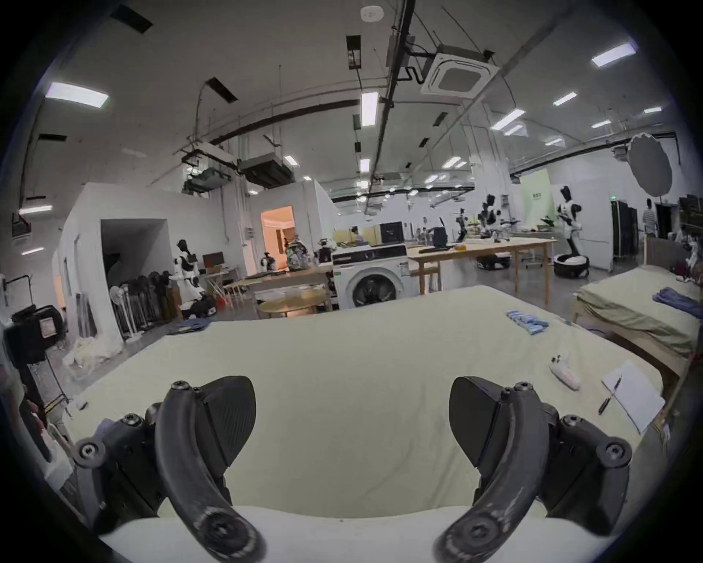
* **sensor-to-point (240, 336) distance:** 0.9 m
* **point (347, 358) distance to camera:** 0.6 m
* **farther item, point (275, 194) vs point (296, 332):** Point (275, 194)
